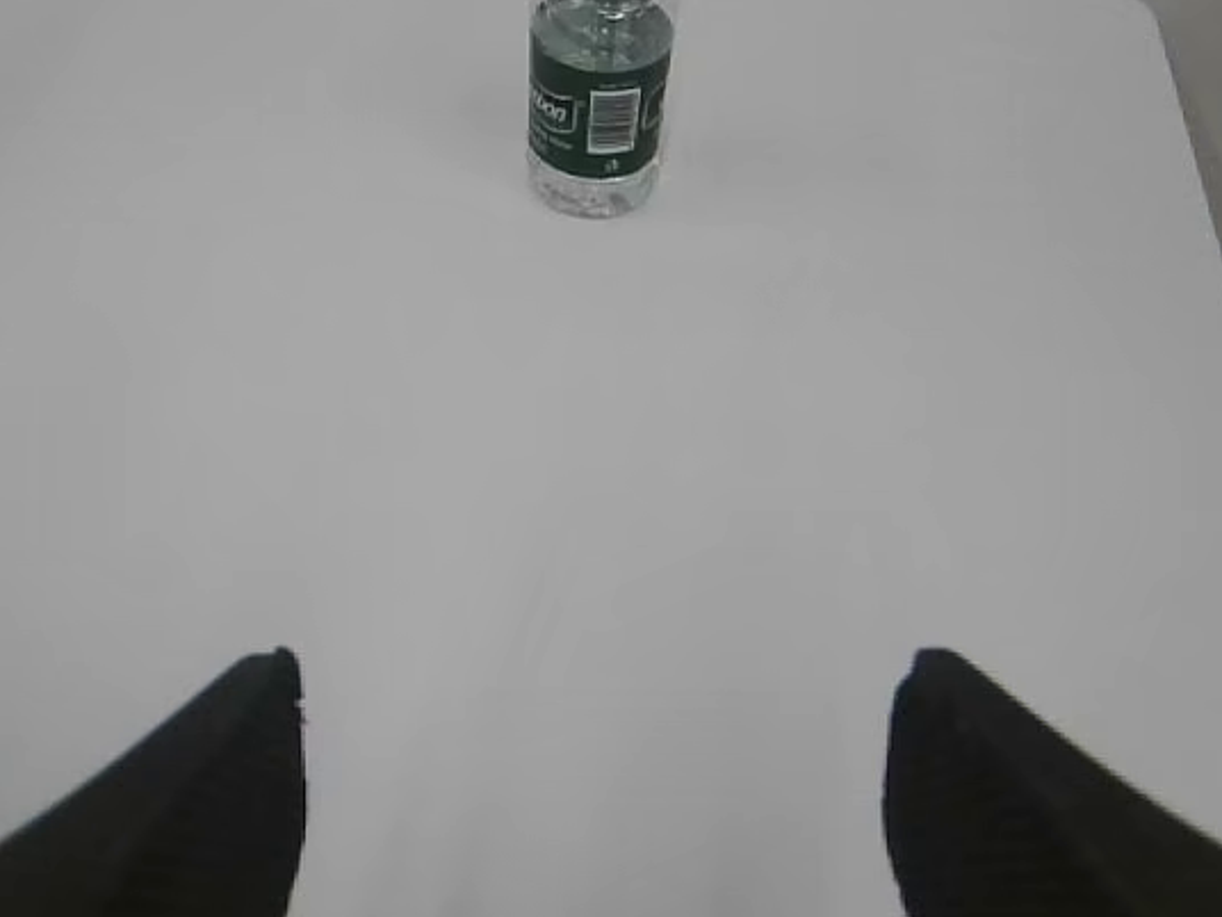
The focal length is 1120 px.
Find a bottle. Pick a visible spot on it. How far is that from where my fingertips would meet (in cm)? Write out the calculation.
Where the fingertips would meet: at (591, 688), depth ≈ 12.1 cm
Bottle: at (605, 3), depth ≈ 43.0 cm
Ahead = object depth - fingertip depth = 43.0 - 12.1 = 30.9 cm
Right of the fingertips ≈ 0.2 cm
Down from the fingertips ≈ -19.8 cm
Total distance = sqrt(ahead^2 + right^2 + down^2) = sqrt(30.9^2 + 0.2^2 + (-19.8)^2) = 36.7 cm
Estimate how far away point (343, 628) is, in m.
0.37
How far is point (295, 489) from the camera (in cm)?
40.1
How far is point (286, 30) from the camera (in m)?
0.57
